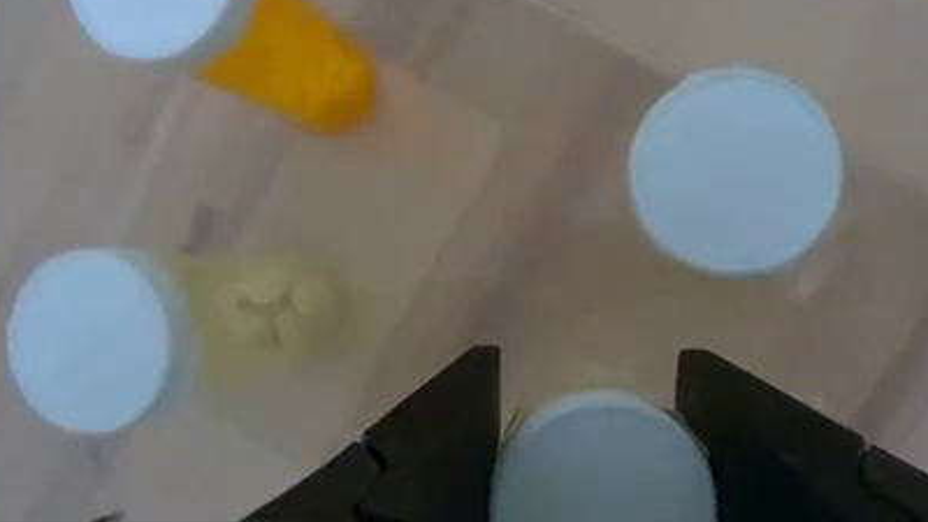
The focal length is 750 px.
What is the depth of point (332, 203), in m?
0.17
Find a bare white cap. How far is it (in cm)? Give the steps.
Pixel: (103, 356)
Opposite edges: (14, 378), (180, 295)
Apparent size = sqrt((180 - 14)**2 + (378 - 295)**2) = 186 px
True size ~ 2.6 cm
Depth = focal length * true size / apparent size = 750 * 2.6 / 186 = 10.5 cm
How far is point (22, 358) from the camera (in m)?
0.11
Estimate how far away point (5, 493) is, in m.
0.18
